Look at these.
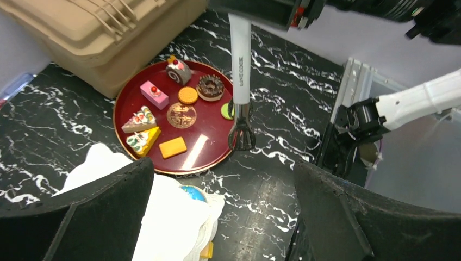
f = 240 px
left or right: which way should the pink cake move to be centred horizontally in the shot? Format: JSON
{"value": "right"}
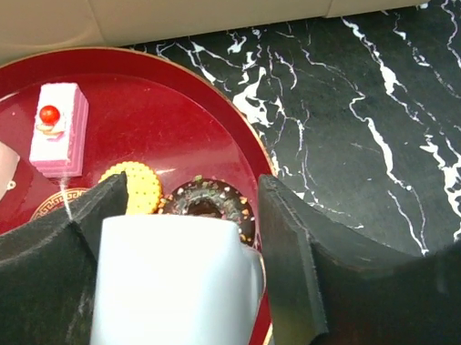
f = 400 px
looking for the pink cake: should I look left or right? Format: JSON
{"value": "left"}
